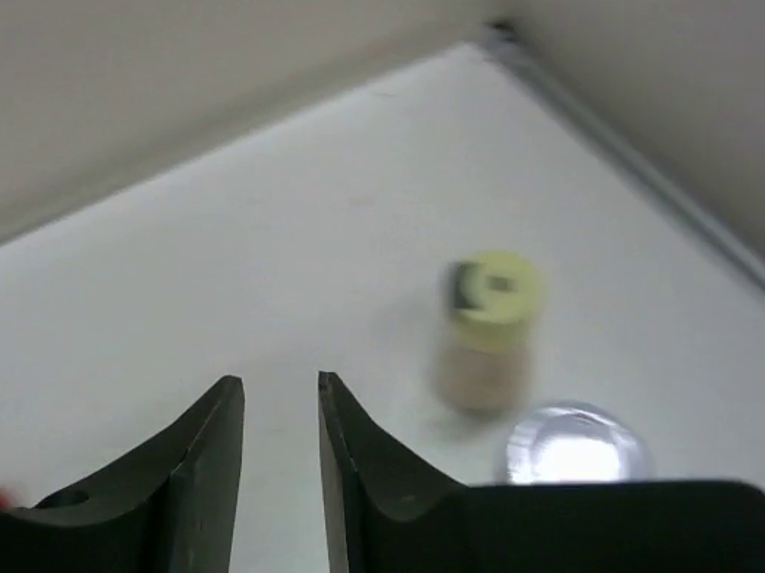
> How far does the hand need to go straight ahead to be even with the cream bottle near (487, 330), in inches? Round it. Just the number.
4
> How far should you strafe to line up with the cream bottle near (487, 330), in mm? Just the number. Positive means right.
105
